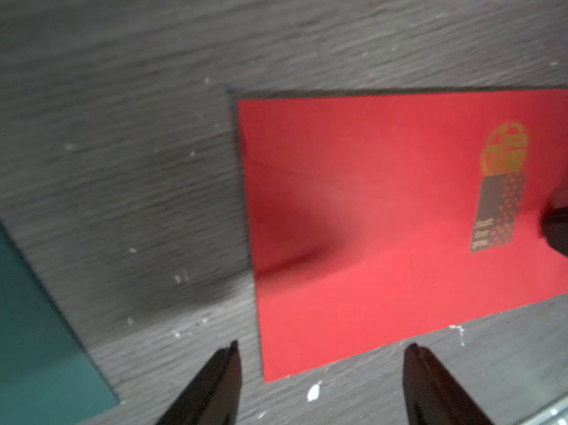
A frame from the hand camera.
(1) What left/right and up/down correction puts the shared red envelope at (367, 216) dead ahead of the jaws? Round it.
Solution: Right: 1 inch, then up: 1 inch.
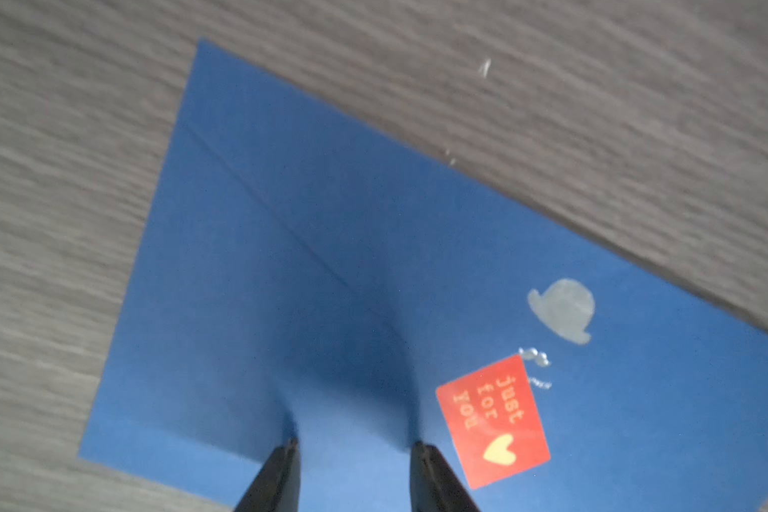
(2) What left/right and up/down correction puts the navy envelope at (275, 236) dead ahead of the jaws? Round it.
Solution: Left: 1 inch, then up: 2 inches.
